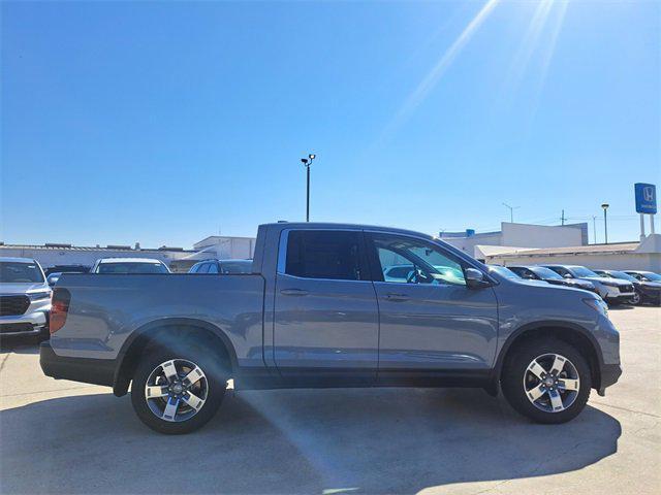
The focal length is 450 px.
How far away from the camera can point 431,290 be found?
4309mm

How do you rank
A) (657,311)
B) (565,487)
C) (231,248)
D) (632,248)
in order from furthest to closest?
(231,248) > (632,248) > (657,311) > (565,487)

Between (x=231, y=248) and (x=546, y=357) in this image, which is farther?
(x=231, y=248)

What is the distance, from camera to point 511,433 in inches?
165

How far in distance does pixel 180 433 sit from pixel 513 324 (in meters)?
3.28

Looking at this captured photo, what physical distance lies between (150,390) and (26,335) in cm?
622

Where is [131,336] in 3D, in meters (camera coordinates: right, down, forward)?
(-1.79, 0.81, 4.05)

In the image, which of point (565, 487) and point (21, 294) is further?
point (21, 294)

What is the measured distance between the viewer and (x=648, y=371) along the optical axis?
260 inches

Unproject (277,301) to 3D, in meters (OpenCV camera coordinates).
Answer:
(-0.49, 0.50, 4.14)

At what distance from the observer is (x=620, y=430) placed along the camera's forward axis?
4.30 metres

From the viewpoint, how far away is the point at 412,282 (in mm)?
4375

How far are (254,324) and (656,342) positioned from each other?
29.3ft

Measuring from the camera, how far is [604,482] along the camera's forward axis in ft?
10.8

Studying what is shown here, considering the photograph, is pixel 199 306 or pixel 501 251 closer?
pixel 199 306

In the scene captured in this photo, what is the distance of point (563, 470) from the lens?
3.46 m

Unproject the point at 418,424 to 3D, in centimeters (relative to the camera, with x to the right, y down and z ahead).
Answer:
(87, 175, 445)

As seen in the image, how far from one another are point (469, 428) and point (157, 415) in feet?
9.61

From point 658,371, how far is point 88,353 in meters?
7.50

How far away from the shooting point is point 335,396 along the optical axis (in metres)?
5.40

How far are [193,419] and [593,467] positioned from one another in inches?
132

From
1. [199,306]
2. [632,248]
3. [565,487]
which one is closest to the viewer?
[565,487]

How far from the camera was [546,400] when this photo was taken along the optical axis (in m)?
4.39
